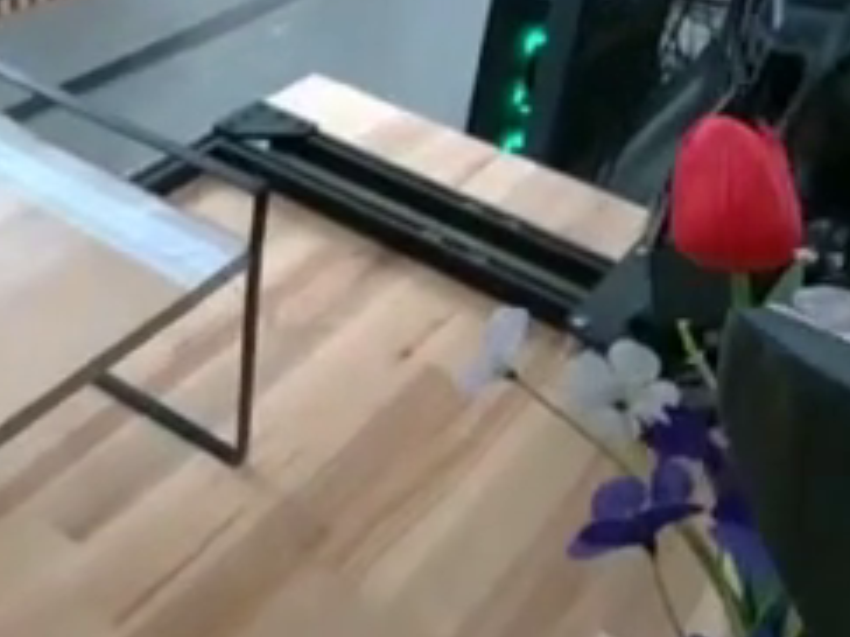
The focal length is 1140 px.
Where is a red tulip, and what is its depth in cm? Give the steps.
Position in the image: (732, 194)
Opposite edges: (736, 120), (736, 274)
Apparent size = 274 - 120 = 154 px
Real size ≈ 4.6 cm
Depth = focal length · real size / apparent size = 1140 · 4.6 / 154 = 34.1 cm
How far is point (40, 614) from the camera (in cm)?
53.6
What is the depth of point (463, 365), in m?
0.717
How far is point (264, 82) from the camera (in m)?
2.905
